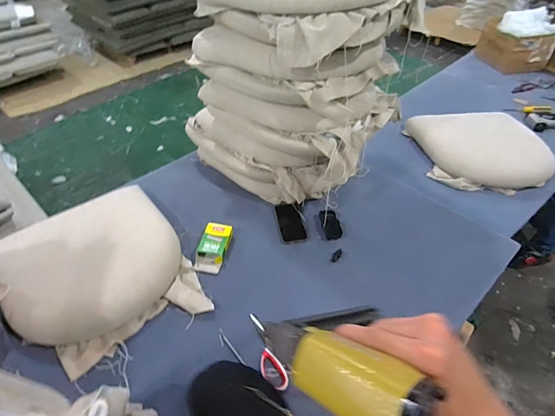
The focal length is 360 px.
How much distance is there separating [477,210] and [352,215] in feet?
1.352

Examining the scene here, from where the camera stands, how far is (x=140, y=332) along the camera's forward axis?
0.869m

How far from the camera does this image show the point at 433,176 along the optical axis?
4.541ft

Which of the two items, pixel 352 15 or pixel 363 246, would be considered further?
pixel 363 246

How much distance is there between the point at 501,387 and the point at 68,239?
5.261ft

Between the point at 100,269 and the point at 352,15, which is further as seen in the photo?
the point at 100,269

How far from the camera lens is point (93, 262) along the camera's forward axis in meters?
0.898

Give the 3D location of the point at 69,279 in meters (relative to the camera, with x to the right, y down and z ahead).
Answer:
(-0.507, 0.174, 0.862)

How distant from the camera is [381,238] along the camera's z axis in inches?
42.21

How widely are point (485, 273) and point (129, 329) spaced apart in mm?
941

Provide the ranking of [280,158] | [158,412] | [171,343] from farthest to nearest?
[280,158], [171,343], [158,412]

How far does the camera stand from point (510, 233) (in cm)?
113.9

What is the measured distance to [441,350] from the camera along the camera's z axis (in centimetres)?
25.7

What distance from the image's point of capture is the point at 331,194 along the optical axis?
1223 mm

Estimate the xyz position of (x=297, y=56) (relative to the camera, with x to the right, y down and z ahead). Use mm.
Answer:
(45, -347, 833)

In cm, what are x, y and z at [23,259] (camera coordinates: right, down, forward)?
(-61.4, 12.3, 85.4)

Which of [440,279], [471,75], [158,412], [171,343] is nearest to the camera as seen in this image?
[158,412]

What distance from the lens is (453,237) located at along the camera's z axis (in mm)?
1060

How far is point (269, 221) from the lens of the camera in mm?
1141

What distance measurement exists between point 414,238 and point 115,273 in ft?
2.689

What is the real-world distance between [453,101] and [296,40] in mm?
1299

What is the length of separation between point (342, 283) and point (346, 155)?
352mm

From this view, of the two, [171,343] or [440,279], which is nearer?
[171,343]
